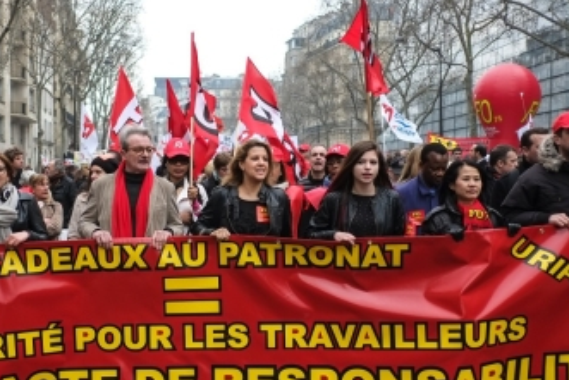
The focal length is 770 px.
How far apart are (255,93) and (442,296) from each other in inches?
177

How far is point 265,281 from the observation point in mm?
4667

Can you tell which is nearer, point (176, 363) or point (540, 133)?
point (176, 363)

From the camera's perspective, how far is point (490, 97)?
15.2 meters

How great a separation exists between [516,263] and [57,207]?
16.6 feet

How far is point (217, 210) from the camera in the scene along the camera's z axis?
4931mm

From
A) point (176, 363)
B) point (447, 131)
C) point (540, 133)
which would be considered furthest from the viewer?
point (447, 131)

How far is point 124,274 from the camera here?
4.59 m

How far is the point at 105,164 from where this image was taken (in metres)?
9.47

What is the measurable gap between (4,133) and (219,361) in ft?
182

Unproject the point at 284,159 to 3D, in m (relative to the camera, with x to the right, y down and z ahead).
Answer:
(-0.01, -0.32, 8.20)

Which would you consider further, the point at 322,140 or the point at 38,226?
the point at 322,140

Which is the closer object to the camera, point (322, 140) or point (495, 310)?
point (495, 310)

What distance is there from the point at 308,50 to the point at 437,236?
5135cm

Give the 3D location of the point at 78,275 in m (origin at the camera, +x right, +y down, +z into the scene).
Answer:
(-1.24, 0.52, 4.55)

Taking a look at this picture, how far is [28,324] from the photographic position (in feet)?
14.5

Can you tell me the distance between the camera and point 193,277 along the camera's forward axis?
15.2ft

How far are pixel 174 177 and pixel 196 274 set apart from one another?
8.34 ft

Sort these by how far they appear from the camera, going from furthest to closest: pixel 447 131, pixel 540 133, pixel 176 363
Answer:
1. pixel 447 131
2. pixel 540 133
3. pixel 176 363

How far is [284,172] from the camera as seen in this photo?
8.17 meters

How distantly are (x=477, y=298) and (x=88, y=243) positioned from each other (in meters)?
2.35

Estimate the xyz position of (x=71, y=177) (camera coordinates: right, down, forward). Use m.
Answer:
(-4.03, -0.23, 14.36)

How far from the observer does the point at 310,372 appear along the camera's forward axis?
15.0 ft
